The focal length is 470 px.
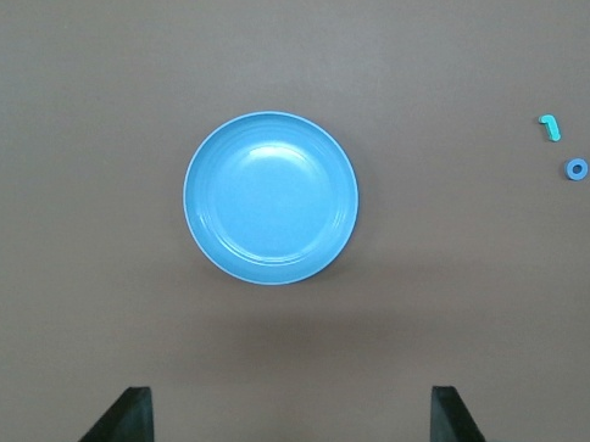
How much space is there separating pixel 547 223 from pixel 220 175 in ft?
1.29

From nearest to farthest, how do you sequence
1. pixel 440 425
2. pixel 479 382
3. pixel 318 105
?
pixel 440 425 < pixel 318 105 < pixel 479 382

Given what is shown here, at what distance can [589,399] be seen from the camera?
1.881 feet

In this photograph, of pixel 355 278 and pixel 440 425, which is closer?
pixel 440 425

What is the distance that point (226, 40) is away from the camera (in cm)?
53.9

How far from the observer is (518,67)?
52.3 centimetres

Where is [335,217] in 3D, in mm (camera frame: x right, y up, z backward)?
(48, 4, -547)

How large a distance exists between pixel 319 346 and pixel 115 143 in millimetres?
345

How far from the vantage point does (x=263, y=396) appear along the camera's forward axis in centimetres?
59.8

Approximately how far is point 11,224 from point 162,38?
288mm

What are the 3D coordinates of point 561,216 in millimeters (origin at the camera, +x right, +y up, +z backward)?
(318, 6, -544)

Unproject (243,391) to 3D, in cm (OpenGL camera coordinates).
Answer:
(-6.4, -21.4, -59.8)

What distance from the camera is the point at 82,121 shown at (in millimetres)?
561

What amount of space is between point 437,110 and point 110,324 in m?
0.47

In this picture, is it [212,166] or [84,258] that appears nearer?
[212,166]

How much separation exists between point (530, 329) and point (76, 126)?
59.8 centimetres

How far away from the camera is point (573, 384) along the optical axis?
0.57 m

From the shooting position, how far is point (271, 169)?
55.0 cm

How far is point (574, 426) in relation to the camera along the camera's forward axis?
0.58 m

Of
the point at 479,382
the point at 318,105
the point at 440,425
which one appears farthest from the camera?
the point at 479,382

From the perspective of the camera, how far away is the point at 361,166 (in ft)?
1.80

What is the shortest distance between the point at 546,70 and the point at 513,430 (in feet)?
1.46

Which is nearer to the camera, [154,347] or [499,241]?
[499,241]
